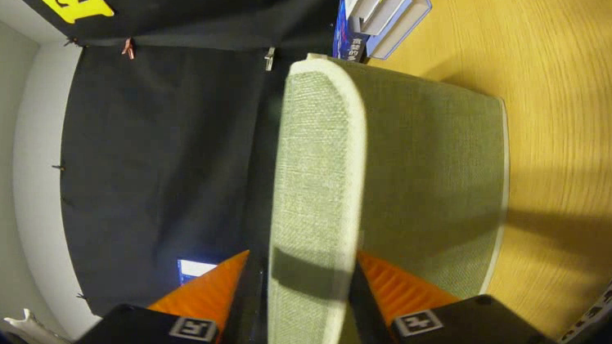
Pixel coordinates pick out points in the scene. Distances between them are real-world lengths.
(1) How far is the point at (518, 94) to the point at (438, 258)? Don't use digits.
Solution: sixteen centimetres
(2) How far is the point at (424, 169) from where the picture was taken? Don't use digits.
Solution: fifteen centimetres
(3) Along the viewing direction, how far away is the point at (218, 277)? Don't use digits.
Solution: ten centimetres
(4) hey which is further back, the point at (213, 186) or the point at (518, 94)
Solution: the point at (213, 186)
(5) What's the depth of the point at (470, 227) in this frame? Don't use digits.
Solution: sixteen centimetres
